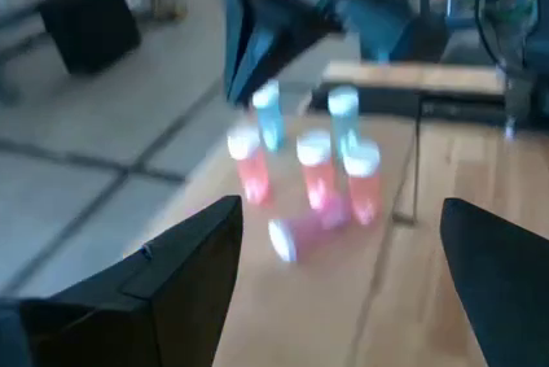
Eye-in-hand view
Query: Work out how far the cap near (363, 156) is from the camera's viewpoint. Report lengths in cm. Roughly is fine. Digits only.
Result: 30
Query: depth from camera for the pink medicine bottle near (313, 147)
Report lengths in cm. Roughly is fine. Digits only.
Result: 32
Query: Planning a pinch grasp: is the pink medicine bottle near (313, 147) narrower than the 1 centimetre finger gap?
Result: Nope
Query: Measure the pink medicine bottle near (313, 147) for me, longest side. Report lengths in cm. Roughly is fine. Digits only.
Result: 7
